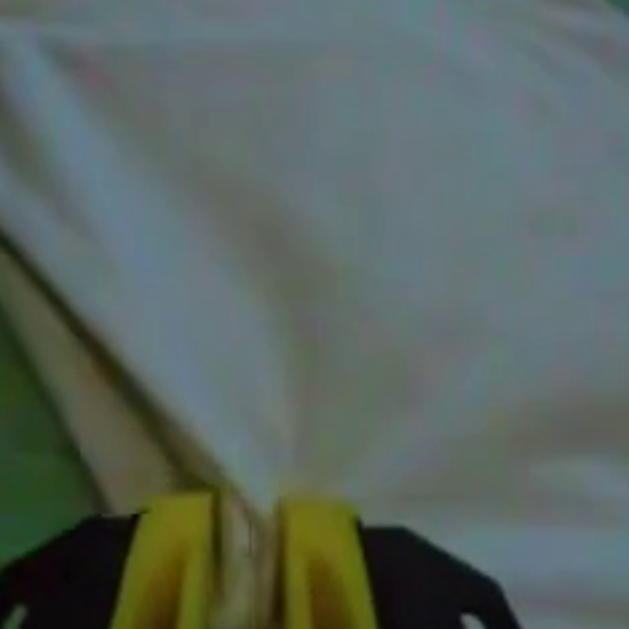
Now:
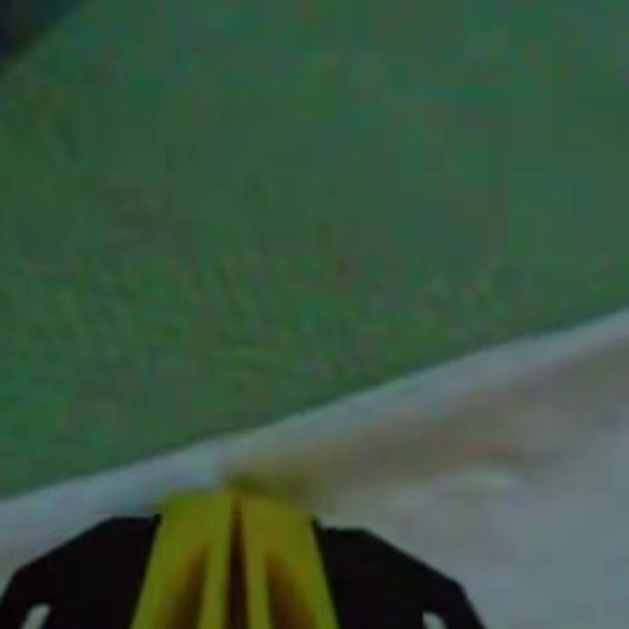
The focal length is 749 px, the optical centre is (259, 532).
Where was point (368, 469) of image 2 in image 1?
out of view
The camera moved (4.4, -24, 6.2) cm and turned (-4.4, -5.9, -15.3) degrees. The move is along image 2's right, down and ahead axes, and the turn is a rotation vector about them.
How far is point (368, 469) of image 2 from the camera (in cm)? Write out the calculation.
In image 1: out of view, so can't triangulate
Depth ≈ 16.4 cm
